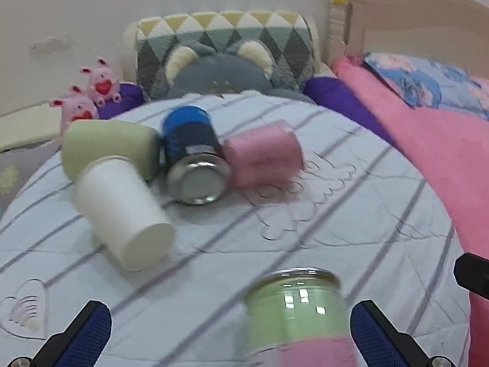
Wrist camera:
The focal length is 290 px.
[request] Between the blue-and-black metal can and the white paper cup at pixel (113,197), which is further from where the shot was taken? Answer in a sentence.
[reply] I'd go with the blue-and-black metal can.
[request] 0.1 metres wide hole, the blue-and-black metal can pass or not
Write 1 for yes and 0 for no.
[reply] 1
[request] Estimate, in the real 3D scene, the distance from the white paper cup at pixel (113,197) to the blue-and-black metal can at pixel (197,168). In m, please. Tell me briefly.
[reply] About 0.080 metres.
